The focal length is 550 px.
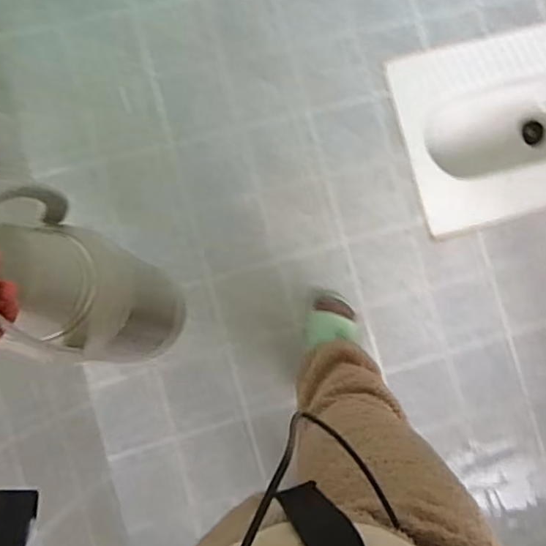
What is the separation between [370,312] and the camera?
3.910ft

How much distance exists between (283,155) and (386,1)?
0.44 meters

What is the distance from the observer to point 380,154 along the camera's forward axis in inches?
47.59

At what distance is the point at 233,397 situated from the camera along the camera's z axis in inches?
48.30

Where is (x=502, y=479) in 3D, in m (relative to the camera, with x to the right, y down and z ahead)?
(0.529, 0.472, 1.188)

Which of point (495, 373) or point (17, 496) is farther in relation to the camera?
point (495, 373)

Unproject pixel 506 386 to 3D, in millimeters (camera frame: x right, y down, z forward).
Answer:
(542, 262, 1189)

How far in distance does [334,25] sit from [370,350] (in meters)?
0.73

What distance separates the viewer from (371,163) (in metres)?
1.21

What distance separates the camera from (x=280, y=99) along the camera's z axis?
1.22m

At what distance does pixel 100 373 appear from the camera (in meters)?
1.27

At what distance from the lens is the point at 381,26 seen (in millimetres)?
1221

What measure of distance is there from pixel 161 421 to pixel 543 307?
87.9cm

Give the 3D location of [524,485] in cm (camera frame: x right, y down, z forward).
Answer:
(58.0, 48.7, 118.0)

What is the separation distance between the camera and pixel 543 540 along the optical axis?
3.824ft

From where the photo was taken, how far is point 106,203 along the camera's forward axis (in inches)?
49.74

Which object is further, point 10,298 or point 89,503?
point 89,503

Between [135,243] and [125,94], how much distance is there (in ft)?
1.06

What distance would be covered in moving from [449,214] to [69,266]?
84.0 cm

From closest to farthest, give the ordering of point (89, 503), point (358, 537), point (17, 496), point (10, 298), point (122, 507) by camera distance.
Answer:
point (358, 537), point (17, 496), point (10, 298), point (89, 503), point (122, 507)

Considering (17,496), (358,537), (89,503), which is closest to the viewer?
(358,537)

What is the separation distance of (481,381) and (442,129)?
587 millimetres

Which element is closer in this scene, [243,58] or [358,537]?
[358,537]
